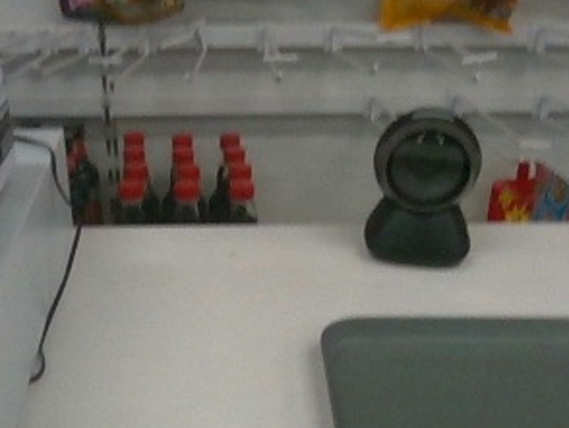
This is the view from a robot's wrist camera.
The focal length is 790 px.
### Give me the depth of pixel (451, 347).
58.3 centimeters

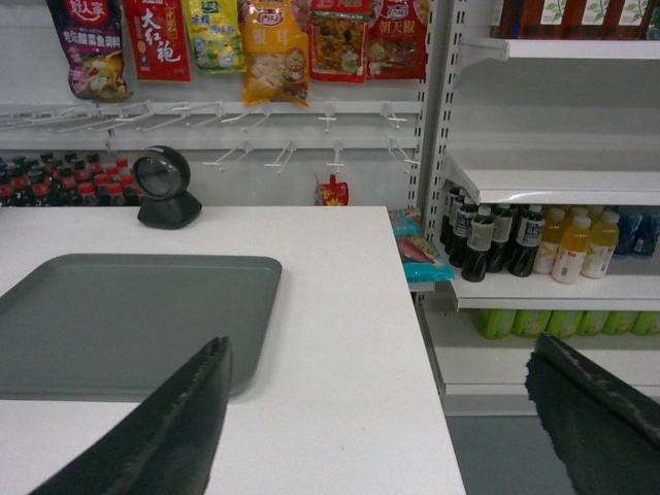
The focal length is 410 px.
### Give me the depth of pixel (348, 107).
112.0 centimeters

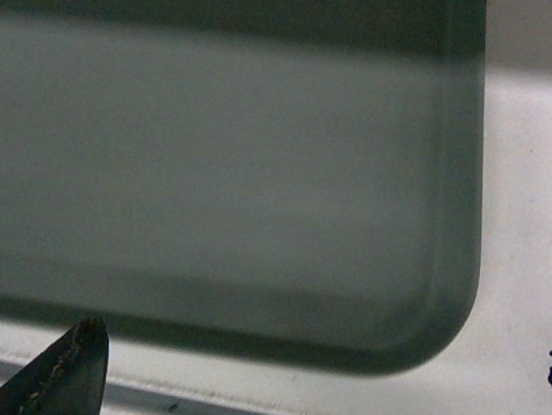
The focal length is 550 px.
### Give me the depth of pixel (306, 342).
16.1 centimeters

